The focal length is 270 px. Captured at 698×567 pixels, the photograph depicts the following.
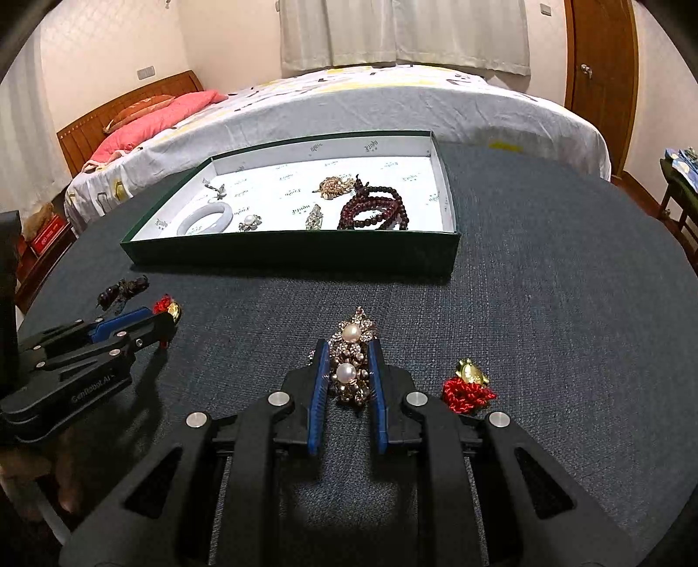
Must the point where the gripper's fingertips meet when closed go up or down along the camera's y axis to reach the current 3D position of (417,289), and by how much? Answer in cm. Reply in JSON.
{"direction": "up", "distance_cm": 3.1}

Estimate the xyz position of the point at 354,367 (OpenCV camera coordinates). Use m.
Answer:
(0.003, 0.039, 0.119)

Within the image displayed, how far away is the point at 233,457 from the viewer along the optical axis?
0.051 meters

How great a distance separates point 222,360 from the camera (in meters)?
0.149

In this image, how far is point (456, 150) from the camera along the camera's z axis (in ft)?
1.154

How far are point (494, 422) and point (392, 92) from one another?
20.04 inches

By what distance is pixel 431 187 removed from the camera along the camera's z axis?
0.812ft

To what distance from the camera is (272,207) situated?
10.31 inches

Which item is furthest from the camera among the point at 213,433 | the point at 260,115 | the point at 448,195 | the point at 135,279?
the point at 260,115

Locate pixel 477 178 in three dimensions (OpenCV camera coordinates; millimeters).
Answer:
(152, -122, 276)

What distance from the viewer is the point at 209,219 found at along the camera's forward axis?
10.62 inches

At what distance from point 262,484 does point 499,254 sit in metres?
0.201

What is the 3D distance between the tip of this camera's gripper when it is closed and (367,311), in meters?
0.039

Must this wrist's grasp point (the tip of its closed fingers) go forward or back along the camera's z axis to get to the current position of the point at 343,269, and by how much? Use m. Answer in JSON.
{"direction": "forward", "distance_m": 0.054}

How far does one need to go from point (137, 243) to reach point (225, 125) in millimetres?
437

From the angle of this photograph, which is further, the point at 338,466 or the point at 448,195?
the point at 448,195

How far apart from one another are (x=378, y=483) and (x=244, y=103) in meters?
0.973

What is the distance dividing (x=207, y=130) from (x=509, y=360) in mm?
705

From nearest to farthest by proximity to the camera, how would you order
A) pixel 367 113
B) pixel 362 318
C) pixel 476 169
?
pixel 362 318
pixel 476 169
pixel 367 113

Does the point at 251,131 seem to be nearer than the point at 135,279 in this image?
No

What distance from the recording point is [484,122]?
37.9cm

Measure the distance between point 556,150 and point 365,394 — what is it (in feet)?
1.835

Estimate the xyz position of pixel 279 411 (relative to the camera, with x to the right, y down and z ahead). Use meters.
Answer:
(-0.020, 0.038, 0.071)

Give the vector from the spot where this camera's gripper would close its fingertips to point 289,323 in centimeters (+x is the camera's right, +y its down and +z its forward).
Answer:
(-3.8, -1.0, 3.4)

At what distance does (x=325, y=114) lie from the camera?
17.45 inches

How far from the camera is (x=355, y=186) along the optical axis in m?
0.258

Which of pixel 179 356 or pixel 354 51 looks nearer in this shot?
pixel 179 356
